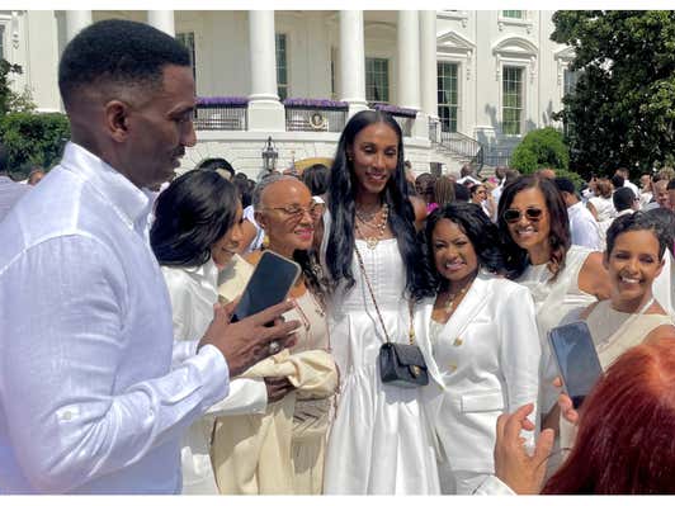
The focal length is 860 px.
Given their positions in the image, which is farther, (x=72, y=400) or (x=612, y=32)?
(x=612, y=32)

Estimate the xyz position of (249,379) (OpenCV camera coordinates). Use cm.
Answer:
(-34, 50, 335)

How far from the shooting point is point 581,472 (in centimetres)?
152

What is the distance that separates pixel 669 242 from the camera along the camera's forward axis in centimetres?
406

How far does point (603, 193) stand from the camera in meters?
13.0

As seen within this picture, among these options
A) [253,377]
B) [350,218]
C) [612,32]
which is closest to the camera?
[253,377]

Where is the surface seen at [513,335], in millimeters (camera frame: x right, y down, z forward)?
(753, 354, 3651)

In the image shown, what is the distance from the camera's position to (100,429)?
5.47 feet

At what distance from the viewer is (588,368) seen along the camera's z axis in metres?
2.35

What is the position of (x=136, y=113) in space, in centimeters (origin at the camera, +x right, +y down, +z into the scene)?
(-44, -30, 188)

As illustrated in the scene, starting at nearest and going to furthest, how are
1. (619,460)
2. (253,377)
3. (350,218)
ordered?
(619,460), (253,377), (350,218)

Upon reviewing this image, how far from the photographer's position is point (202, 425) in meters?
3.37

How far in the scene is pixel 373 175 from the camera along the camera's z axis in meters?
4.05

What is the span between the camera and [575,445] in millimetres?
1565

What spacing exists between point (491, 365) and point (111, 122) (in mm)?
2280

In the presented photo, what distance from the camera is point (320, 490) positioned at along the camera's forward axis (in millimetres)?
3943

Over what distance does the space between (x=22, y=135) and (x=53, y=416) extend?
75.8 feet

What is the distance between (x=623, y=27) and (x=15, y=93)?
17608 millimetres

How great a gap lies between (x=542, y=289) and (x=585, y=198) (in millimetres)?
11970

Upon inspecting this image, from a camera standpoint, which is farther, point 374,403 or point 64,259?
point 374,403

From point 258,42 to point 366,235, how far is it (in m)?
23.4

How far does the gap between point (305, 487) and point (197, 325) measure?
3.48 feet

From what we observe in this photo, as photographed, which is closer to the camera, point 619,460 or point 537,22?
point 619,460
